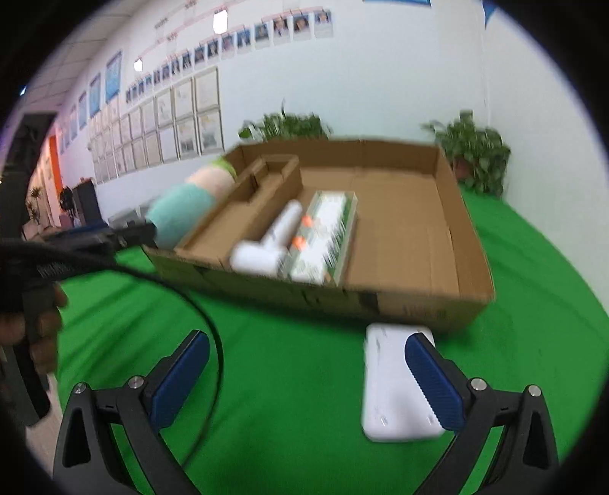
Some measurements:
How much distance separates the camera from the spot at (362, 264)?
293 mm.
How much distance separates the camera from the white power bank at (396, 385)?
155 mm.
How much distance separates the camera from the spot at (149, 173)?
1739 mm.
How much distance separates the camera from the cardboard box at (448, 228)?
303 mm.
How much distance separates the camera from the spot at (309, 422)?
160 mm.
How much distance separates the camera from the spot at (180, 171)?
1627 mm.
